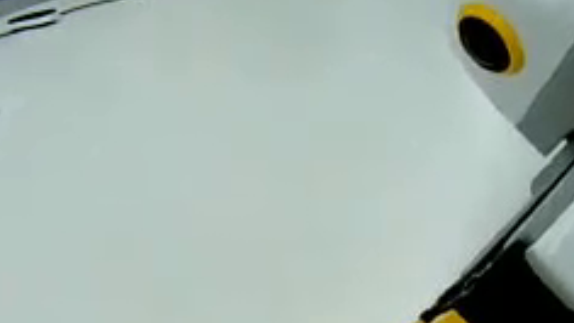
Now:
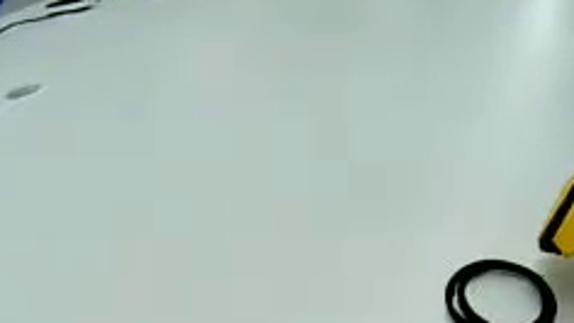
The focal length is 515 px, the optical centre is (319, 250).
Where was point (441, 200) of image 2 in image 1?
[447, 246]
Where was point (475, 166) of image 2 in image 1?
[479, 202]
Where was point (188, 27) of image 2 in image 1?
[156, 44]
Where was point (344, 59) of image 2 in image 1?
[324, 78]
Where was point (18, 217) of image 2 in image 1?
out of view
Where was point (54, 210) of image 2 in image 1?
[13, 266]
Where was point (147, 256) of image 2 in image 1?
out of view
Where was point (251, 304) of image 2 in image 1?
out of view
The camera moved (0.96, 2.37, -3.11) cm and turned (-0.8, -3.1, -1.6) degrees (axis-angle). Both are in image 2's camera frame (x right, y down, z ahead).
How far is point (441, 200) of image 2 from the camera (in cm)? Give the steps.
In image 1: (447, 246)
Lens distortion: small
With the camera's turn undone = (447, 246) rotated by (0.8, 3.1, 1.6) degrees = (477, 243)
Disparity in y = 243 − 200 = 43 px
Pixels from centre = 243 − 250 = -7 px
Depth = (focal length × move down − pixels from centre × move ahead) ÷ disparity = (515 × 2.37 − (-7) × (-3.11)) ÷ 43 = (1220.55 − 21.77) ÷ 43 = 1198.78 ÷ 43 = 27.9 cm
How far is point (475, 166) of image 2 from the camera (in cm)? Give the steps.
In image 1: (479, 202)
Lens distortion: too large to triangulate
Depth by eye ≈ 30.1 cm
